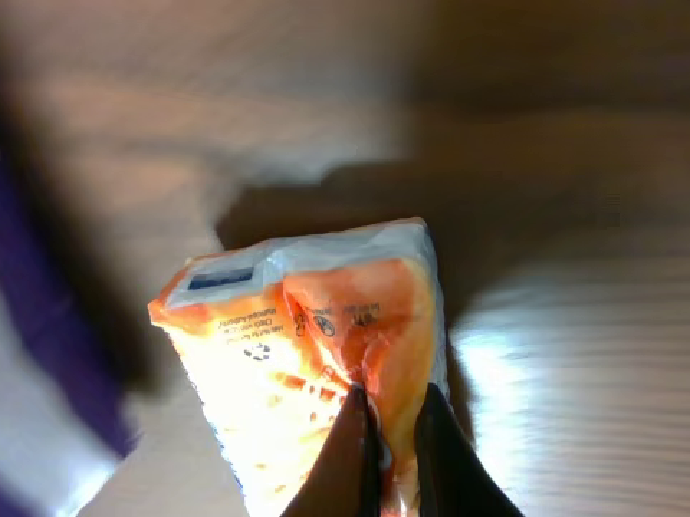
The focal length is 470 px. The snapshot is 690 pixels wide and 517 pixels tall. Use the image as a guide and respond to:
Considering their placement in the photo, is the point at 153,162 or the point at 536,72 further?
the point at 153,162

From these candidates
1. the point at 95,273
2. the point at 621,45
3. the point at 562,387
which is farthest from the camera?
the point at 95,273

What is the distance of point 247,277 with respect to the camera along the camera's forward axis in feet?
0.300

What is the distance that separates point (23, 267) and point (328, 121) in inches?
3.17

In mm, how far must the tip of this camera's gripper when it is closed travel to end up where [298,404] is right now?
18

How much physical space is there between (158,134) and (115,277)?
41mm

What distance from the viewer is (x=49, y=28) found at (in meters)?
0.096

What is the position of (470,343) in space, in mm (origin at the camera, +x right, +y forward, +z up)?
(28, 102, -19)

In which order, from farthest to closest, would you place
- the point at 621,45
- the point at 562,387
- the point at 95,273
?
1. the point at 95,273
2. the point at 562,387
3. the point at 621,45

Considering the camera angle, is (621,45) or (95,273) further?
(95,273)

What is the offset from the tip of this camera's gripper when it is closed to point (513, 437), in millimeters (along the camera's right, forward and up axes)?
(33, 15, -9)

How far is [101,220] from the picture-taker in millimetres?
114

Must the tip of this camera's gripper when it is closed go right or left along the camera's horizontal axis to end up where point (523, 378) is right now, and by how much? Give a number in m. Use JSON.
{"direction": "right", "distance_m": 0.032}

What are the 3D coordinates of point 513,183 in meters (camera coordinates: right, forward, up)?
(0.032, 0.084, 0.014)

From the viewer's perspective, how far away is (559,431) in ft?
0.347

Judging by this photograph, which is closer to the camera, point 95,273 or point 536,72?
point 536,72

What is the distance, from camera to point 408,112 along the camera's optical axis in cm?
8.4

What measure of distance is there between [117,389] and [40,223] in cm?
4.8

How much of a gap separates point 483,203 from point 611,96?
0.028 metres

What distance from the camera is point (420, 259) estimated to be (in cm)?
8.2

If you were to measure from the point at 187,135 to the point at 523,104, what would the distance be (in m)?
0.066

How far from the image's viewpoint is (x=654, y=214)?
0.261 feet

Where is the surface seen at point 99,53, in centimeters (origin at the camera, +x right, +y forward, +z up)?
(-4.8, 9.6, 4.0)

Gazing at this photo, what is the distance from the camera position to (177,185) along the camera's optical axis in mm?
104

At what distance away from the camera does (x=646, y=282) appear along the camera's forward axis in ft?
0.280

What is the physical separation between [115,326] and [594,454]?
125 mm

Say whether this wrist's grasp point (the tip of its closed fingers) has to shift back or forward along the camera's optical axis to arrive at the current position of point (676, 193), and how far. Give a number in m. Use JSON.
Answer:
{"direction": "back", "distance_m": 0.017}
